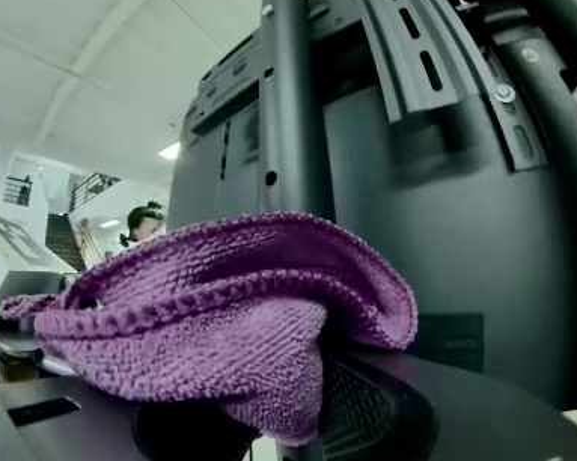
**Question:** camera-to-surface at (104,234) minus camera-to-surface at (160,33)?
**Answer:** about 420.9 cm

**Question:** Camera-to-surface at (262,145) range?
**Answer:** about 14.8 cm

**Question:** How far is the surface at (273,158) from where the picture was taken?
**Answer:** about 13.7 cm

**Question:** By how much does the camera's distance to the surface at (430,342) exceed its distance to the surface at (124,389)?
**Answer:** about 9.4 cm

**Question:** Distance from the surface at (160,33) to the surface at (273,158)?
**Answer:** about 209.5 cm

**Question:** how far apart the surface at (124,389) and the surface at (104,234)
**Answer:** about 750.0 cm

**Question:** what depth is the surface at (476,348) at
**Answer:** about 12.1 cm

